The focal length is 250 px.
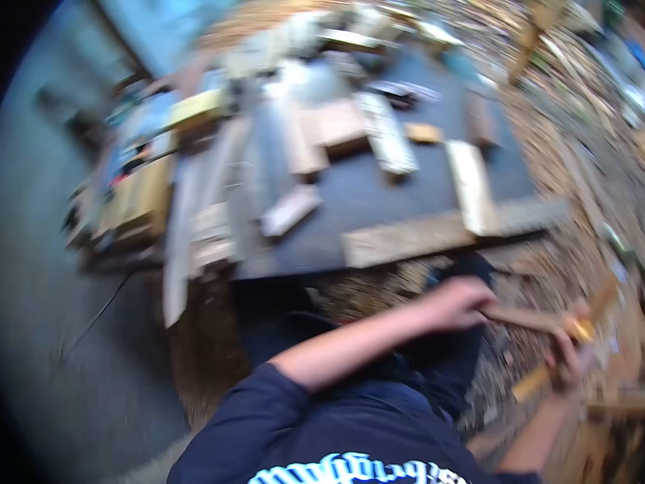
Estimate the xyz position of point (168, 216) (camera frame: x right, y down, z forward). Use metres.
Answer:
(-0.329, -0.055, 0.451)

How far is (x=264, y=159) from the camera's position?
15.82 inches

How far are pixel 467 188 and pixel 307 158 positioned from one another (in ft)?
0.815

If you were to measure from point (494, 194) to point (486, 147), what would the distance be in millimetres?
96

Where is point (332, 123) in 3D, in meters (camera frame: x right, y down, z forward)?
(0.012, -0.201, 0.387)

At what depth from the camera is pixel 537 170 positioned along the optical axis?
0.947m

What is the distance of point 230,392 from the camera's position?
276mm

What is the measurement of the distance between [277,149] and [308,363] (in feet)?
1.096

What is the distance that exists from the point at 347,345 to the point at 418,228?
0.186 meters

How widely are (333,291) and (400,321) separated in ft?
2.172

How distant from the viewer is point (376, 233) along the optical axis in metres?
0.337

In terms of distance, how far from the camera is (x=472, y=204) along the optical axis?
0.991 feet

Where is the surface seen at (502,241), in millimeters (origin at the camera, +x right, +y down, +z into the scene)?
(824, -6, 924)

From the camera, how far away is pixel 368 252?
331mm

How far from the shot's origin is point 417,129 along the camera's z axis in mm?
355

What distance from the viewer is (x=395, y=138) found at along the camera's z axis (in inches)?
14.21

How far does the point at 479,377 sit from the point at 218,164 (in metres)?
1.274

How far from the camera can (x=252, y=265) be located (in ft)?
1.248
